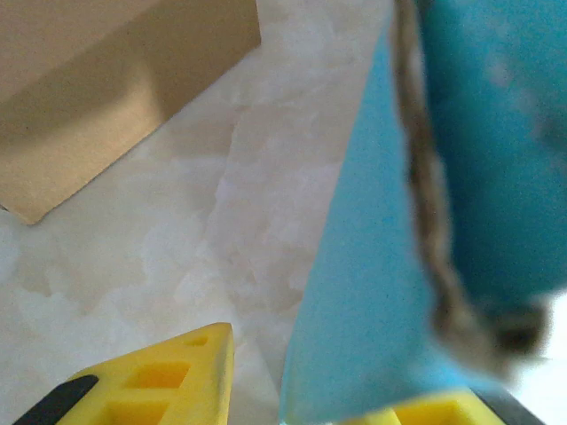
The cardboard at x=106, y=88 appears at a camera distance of 137mm.
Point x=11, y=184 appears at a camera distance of 130mm.
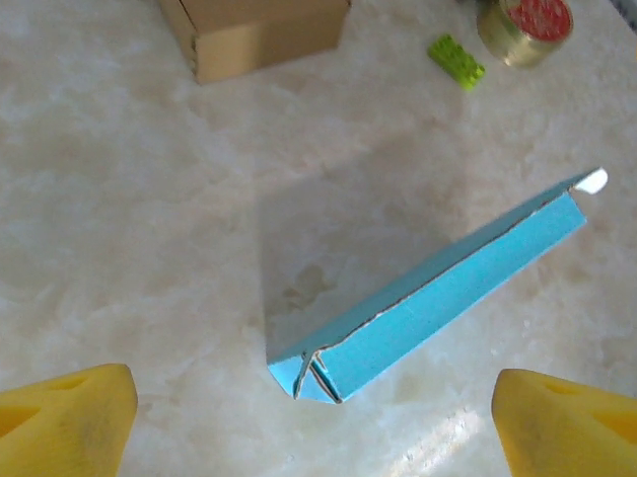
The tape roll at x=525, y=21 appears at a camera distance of 439mm.
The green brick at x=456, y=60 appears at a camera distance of 433mm.
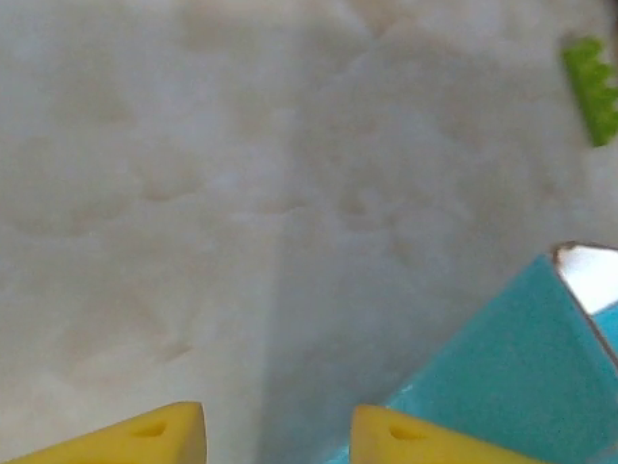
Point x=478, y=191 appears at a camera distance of 254mm.
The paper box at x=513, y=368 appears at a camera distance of 84mm.
